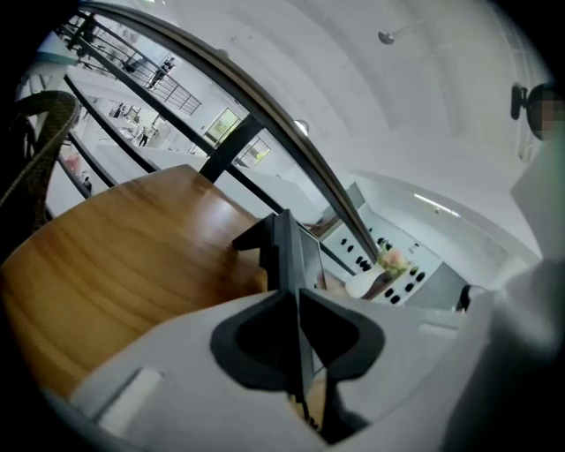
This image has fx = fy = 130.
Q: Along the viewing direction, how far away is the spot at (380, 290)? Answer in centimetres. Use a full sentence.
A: Relative to the camera, the spot at (380, 290) sits at a depth of 145.9 centimetres.
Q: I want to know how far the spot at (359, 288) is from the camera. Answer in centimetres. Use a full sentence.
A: The spot at (359, 288) has a depth from the camera of 58.4 centimetres.
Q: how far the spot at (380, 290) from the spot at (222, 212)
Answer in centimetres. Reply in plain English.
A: Straight-line distance, the spot at (380, 290) to the spot at (222, 212): 200.5 centimetres.
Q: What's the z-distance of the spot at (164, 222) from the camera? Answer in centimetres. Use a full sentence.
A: Looking through the camera, the spot at (164, 222) is about 11.9 centimetres away.
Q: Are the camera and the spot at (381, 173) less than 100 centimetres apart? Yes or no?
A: no
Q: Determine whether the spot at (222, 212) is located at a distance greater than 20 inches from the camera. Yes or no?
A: no
